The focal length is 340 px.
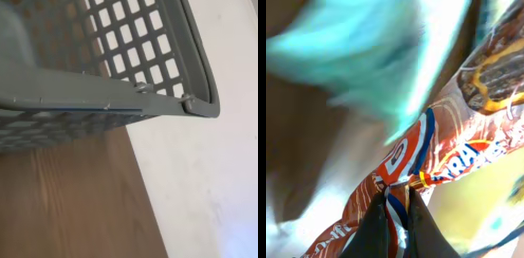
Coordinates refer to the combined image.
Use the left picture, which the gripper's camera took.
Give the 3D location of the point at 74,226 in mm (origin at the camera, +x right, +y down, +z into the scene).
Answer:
(-85, 152, 534)

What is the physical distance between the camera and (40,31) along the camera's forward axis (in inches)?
20.17

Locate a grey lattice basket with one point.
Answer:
(5, 83)

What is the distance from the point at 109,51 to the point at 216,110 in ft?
0.594

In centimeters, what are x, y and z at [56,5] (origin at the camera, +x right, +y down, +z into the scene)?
(-10.4, -17.7, 49.8)

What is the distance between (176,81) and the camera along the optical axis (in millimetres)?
445

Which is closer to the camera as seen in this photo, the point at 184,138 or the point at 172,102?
the point at 172,102

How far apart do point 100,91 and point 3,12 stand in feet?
1.342

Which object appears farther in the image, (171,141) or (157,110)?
(171,141)

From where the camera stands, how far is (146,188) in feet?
2.618

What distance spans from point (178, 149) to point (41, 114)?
574 millimetres

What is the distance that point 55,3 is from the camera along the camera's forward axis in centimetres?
49.7

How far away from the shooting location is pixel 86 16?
1.603 feet

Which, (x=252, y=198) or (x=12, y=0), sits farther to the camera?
(x=252, y=198)

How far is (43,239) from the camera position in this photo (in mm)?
471

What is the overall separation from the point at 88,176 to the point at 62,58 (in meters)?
0.218

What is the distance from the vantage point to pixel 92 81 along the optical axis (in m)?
0.155

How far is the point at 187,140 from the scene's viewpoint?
76.3 centimetres
